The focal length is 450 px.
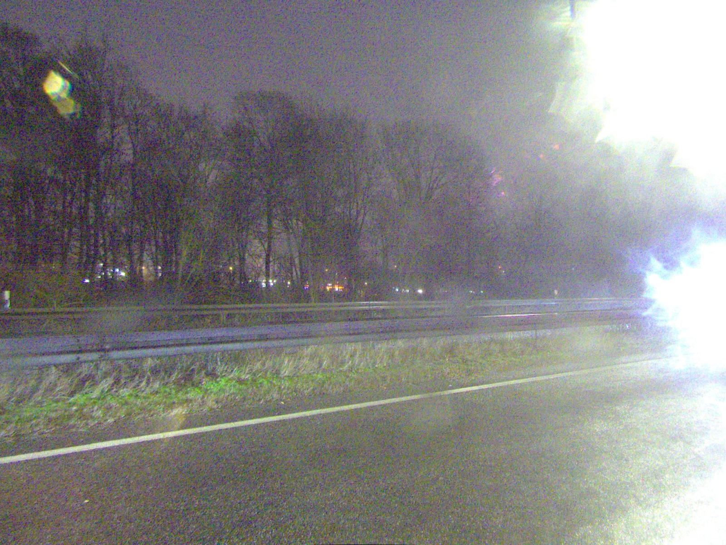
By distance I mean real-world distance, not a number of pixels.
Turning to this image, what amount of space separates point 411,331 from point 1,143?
23810 mm

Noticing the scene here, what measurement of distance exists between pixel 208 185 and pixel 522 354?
17.1 metres

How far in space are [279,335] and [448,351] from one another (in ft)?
10.3

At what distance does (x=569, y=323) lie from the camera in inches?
384

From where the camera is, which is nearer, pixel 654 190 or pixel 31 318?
pixel 31 318

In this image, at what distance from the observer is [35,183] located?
82.1ft

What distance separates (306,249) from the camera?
26.2 metres

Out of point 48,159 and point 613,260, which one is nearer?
point 48,159

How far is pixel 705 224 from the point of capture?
14.6 m

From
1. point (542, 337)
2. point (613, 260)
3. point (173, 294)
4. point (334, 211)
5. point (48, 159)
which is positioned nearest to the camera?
point (542, 337)

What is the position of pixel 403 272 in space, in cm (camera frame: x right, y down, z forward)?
(218, 1, 2432)

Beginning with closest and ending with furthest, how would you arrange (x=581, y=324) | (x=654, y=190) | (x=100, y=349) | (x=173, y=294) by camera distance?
(x=100, y=349)
(x=581, y=324)
(x=173, y=294)
(x=654, y=190)

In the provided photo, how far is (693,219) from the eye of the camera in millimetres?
14808

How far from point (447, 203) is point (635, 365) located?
53.8 feet

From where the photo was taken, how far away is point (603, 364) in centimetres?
742

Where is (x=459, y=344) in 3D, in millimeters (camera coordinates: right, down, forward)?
(1778, 1268, 8226)

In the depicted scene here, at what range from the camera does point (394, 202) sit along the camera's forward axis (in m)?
22.6

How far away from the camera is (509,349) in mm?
8395

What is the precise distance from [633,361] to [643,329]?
372cm

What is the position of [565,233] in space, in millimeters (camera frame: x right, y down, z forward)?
(24888, -4644, 54896)

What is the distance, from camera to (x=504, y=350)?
827 cm

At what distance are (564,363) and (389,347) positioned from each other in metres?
2.99

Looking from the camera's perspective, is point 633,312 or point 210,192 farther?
point 210,192
